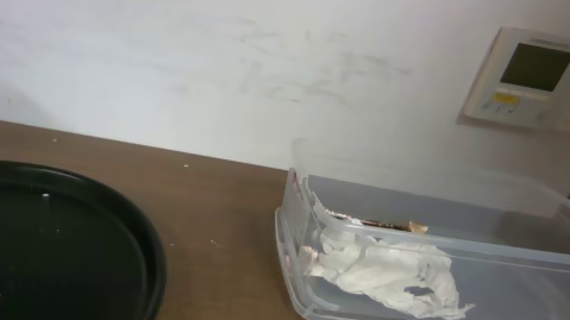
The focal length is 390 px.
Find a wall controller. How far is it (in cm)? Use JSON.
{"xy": [528, 76], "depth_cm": 52.9}
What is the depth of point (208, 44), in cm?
54.2
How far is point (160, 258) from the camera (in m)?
0.356
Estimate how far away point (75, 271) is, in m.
0.346
